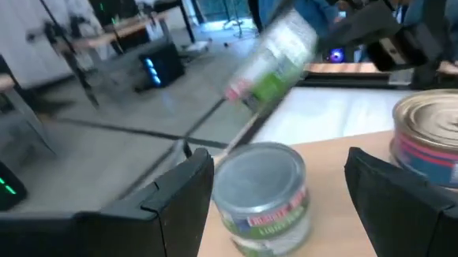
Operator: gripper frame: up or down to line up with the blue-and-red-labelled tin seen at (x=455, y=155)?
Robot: Down.
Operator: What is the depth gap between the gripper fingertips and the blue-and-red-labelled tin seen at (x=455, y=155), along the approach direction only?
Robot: 2.7 inches.
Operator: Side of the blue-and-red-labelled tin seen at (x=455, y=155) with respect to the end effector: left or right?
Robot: Right.
